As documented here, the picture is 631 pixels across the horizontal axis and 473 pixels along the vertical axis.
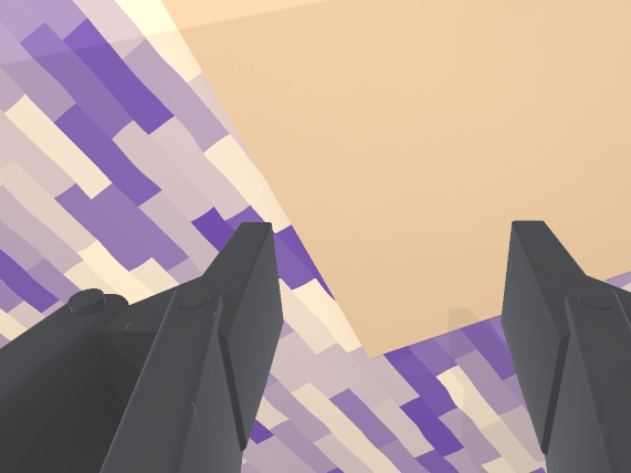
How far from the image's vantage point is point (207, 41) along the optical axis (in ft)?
0.459

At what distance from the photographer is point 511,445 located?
0.661ft

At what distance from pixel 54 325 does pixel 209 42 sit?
89 millimetres

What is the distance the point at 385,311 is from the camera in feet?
0.575

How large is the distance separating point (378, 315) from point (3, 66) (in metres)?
0.128

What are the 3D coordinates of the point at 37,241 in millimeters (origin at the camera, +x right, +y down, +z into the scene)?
(-86, 1, 177)

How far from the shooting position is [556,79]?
0.439 feet

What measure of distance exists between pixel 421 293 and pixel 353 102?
6.5cm

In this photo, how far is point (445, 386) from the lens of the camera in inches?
7.48

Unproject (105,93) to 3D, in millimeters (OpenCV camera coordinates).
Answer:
(-56, -39, 151)

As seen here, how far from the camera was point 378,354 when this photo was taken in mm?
184

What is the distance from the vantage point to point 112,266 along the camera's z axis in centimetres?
17.9

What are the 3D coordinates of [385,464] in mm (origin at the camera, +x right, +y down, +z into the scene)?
(28, 90, 213)

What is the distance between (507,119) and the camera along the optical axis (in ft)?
0.461

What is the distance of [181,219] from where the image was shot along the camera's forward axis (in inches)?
6.61

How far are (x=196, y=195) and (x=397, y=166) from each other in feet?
0.197
